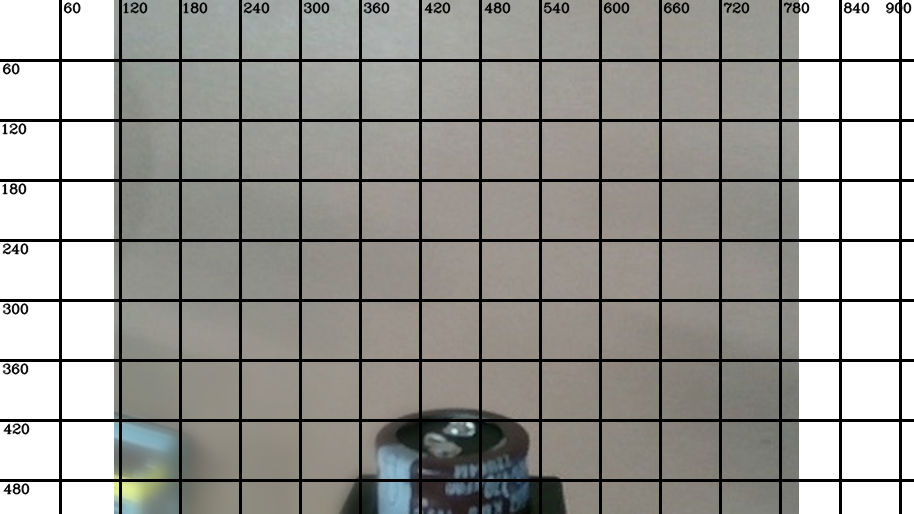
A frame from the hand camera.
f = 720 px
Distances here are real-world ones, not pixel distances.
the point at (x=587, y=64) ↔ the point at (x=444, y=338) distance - 13.7 centimetres
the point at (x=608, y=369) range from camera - 32.2 centimetres
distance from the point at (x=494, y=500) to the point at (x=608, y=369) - 20.0 centimetres
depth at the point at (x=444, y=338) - 33.4 centimetres
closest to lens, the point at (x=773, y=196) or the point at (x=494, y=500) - the point at (x=494, y=500)
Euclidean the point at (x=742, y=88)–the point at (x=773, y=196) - 4.6 centimetres
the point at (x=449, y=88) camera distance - 30.9 centimetres
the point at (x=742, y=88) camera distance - 28.5 centimetres
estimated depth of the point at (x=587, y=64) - 29.6 centimetres
